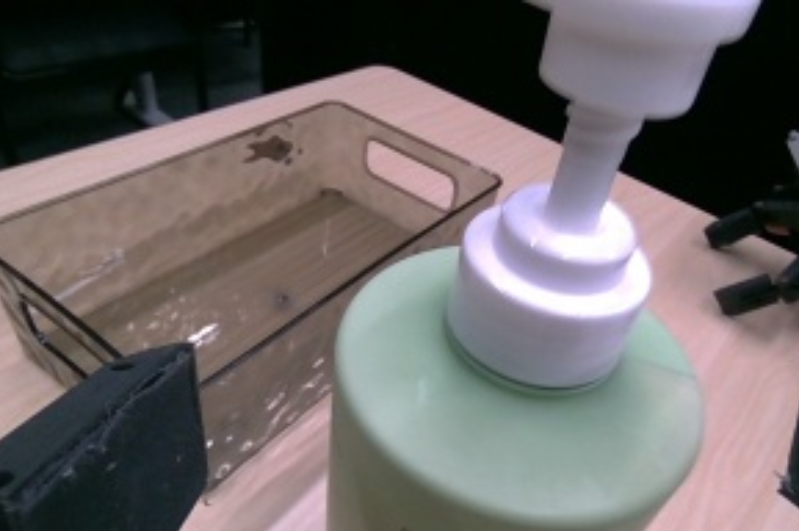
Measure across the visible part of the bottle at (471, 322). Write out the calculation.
True span ≈ 7.4 cm
Edge pixels: (349, 307), (681, 350)
Apparent span = sqrt((681 - 349)^2 + (350 - 307)^2) = 335 px
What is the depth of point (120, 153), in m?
0.493
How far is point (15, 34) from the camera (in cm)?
110.2
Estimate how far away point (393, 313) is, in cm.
12.7
